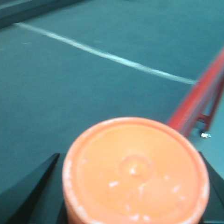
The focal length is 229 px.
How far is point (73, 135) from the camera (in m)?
0.538
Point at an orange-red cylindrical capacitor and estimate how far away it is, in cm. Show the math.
Pixel: (136, 170)
Endpoints: (62, 170), (207, 170)
Apparent size = 207 - 62 = 145 px
Physical size ≈ 5.7 cm
Depth = focal length × physical size / apparent size = 229 × 5.7 / 145 = 9.0 cm
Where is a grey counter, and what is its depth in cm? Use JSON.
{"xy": [74, 93], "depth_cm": 66.6}
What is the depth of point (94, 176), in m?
0.088
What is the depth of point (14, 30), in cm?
103.4
